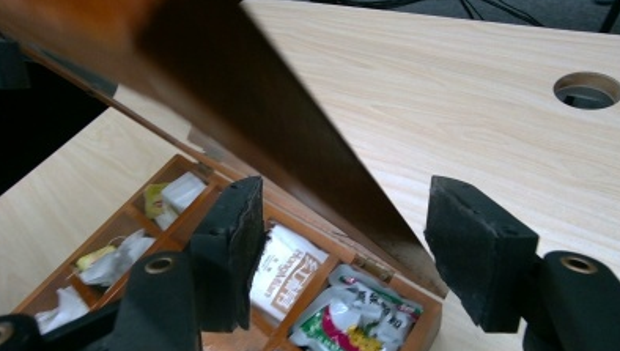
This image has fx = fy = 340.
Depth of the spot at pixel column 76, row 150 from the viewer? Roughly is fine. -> about 0.48 meters
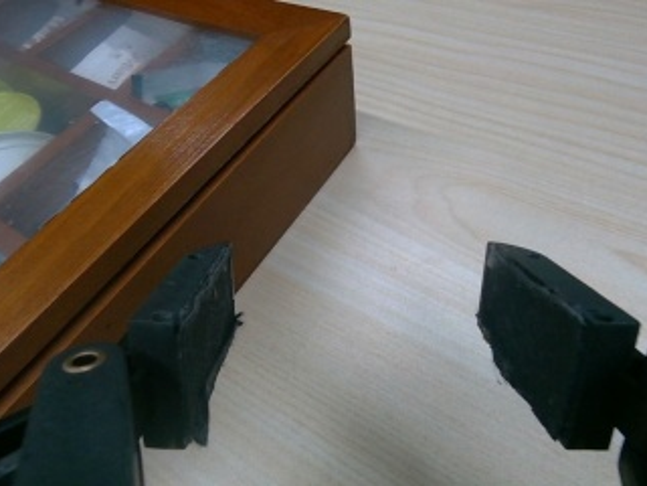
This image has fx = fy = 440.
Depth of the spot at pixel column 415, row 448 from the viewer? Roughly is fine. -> about 0.14 meters
